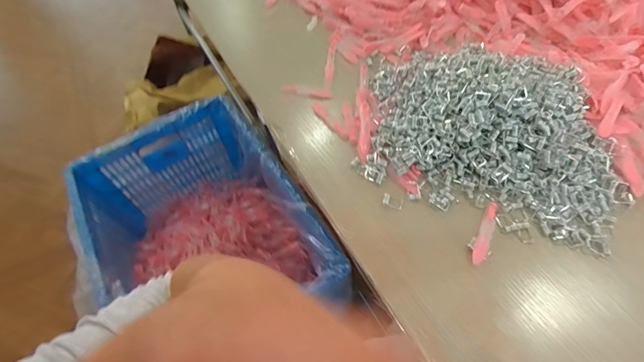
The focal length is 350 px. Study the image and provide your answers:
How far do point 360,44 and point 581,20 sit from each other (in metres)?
0.336

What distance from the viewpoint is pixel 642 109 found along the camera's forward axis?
1.474ft

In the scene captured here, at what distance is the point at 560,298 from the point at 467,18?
469 millimetres

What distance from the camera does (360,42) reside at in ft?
1.931

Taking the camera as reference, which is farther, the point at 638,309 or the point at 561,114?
the point at 561,114

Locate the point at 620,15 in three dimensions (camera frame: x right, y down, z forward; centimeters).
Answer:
(42.6, -23.6, 50.3)

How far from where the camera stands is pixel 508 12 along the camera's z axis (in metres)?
0.572

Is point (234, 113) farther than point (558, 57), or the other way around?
point (234, 113)

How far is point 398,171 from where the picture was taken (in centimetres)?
42.9

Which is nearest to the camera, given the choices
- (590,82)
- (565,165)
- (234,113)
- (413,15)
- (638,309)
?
(638,309)

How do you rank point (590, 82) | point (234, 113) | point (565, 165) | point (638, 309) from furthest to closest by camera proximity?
point (234, 113)
point (590, 82)
point (565, 165)
point (638, 309)

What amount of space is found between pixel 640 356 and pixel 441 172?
0.805 feet

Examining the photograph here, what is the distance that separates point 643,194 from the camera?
0.392m

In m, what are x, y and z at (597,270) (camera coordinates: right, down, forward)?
(0.281, 0.091, 0.359)

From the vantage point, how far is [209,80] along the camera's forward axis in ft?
4.807

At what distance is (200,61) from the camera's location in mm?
1546

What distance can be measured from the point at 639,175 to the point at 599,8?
29.1cm

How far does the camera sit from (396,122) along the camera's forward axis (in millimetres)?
455

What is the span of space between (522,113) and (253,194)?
2.736 feet

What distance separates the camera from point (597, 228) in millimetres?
378

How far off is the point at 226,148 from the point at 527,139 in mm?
973

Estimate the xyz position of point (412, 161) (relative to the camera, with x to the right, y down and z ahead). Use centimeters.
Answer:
(11.0, -2.4, 42.7)

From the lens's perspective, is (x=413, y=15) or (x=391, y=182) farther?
(x=413, y=15)
